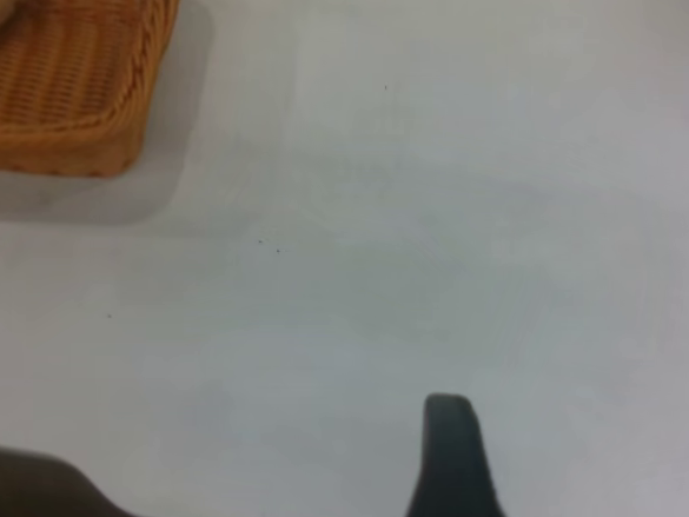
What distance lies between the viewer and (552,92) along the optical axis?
543 mm

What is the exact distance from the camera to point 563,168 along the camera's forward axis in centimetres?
51.2

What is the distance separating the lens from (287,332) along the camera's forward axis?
440 millimetres

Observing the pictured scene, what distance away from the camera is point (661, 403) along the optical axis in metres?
0.44

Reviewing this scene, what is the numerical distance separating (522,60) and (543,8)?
5.9 centimetres

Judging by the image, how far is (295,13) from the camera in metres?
0.56

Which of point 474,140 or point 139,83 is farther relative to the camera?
point 474,140

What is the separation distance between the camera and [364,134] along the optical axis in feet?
1.68

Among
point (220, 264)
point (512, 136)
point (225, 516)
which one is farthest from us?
point (512, 136)

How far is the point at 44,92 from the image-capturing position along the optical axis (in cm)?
48.6

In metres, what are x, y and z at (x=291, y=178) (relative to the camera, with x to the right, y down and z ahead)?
(-0.036, -0.055, 0.492)

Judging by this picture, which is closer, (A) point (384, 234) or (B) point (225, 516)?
(B) point (225, 516)

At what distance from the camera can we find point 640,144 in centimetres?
52.7

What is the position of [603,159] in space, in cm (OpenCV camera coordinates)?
(18.4, -7.0, 51.8)

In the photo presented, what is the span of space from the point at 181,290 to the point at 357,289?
0.363 feet

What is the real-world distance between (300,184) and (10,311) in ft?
0.66

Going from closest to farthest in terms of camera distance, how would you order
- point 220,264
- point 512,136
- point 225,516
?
point 225,516 → point 220,264 → point 512,136

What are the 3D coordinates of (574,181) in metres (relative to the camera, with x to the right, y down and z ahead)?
(0.160, -0.053, 0.508)

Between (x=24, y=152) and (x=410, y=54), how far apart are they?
0.29 metres

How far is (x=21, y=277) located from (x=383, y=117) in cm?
26.7

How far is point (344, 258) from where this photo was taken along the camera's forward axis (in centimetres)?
46.7

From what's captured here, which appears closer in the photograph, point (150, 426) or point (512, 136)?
point (150, 426)

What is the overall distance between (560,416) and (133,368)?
0.26 m
